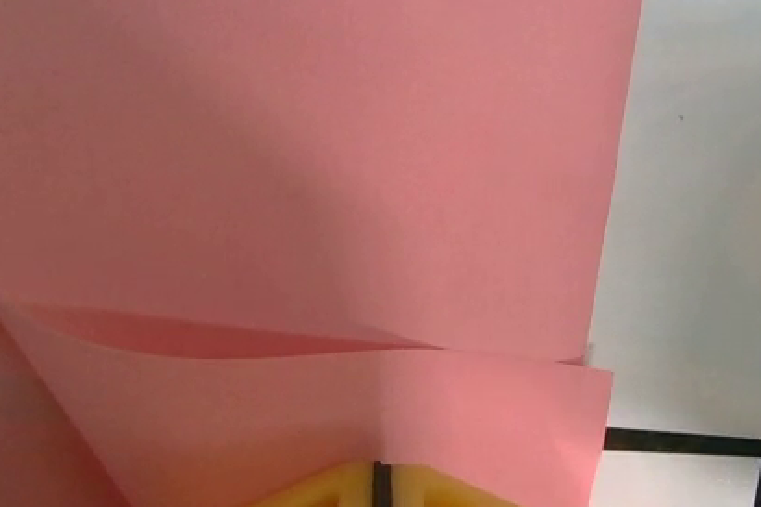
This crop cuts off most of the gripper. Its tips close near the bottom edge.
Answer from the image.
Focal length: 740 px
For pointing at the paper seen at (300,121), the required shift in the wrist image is up.
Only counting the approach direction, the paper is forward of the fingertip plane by 0.015 m.
